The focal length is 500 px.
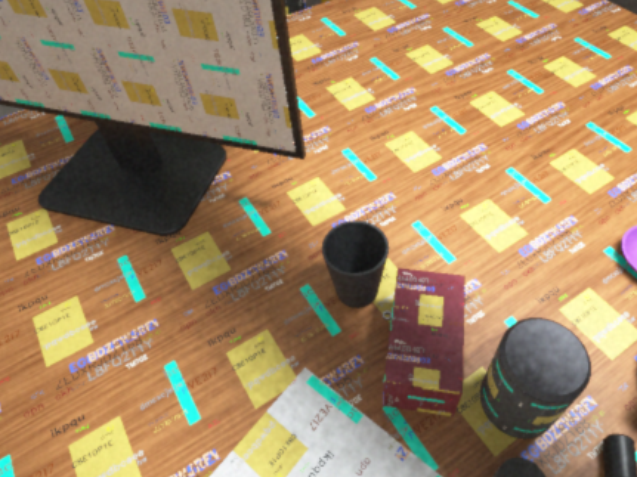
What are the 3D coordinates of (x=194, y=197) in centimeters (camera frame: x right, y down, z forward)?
(-16.5, -5.6, 68.4)

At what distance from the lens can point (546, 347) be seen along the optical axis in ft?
1.353

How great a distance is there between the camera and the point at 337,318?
56.9cm

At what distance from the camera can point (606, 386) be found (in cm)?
49.6

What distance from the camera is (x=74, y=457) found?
509mm

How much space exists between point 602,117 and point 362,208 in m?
0.407

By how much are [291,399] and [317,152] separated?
0.357 m

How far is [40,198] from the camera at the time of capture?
0.705 metres

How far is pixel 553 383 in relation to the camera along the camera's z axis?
0.395 metres

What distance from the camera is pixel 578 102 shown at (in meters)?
0.751

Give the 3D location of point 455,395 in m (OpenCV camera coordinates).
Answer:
(0.124, 0.139, 0.448)

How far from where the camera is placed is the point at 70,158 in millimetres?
749

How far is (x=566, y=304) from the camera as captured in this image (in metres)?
0.552

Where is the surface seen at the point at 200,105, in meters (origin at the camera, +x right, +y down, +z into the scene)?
(-0.130, -0.148, 0.559)
